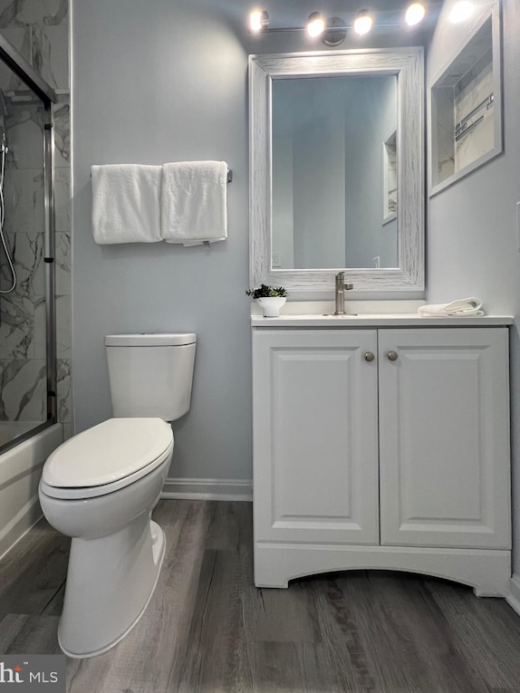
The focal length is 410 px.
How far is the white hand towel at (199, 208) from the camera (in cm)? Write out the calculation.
Edges: (194, 161), (194, 245)
Actual size ≈ 36.5 cm
Apparent size = 245 - 161 = 84 px
Depth = focal length · actual size / apparent size = 410 · 36.5 / 84 = 178.2 cm
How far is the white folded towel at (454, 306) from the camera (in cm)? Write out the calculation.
Edges: (417, 308), (482, 307)
Actual size ≈ 21.1 cm
Apparent size = √((482 - 417)² + (308 - 307)²) = 65 px
Depth = focal length · actual size / apparent size = 410 · 21.1 / 65 = 133.1 cm
